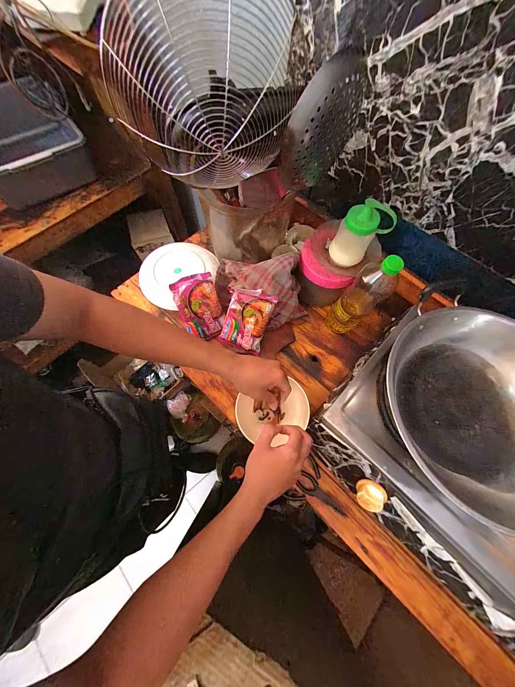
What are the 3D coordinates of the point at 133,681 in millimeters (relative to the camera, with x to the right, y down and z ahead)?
(-124, 338, 233)

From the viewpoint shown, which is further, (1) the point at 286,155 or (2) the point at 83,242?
(2) the point at 83,242

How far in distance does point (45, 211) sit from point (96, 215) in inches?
4.99

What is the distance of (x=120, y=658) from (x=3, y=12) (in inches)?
46.19

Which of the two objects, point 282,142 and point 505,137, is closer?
point 282,142

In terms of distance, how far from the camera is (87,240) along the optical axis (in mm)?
968

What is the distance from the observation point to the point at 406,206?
49.9 cm

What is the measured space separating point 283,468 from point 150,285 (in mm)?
490

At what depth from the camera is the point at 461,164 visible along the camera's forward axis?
399 mm

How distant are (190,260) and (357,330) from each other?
0.47 metres

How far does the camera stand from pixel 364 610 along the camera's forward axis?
0.98 metres

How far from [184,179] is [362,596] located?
160.8 centimetres

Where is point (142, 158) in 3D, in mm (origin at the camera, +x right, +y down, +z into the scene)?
(-374, -602, 759)

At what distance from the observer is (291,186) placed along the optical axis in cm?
39.1

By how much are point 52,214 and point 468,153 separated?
39.97 inches

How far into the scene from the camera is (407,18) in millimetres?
331

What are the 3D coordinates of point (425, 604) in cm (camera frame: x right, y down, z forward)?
(30.5, 47.5, 42.5)

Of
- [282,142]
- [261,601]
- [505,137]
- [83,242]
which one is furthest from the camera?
[83,242]

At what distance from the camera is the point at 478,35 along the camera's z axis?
1.005ft

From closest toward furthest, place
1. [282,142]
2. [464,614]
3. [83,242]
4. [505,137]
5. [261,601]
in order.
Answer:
[282,142]
[505,137]
[464,614]
[261,601]
[83,242]

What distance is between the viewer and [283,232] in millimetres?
590

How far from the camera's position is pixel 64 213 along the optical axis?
716mm

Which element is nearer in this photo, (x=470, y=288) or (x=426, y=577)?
(x=426, y=577)
